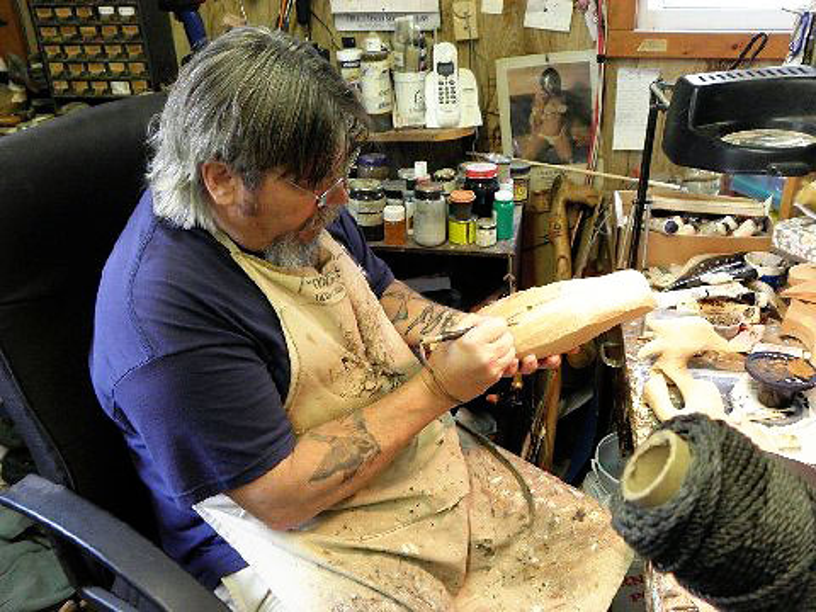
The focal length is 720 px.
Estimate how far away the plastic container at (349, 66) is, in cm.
210.2
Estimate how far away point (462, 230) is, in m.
1.962
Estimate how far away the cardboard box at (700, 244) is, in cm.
173.4
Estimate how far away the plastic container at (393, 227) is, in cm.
198.7
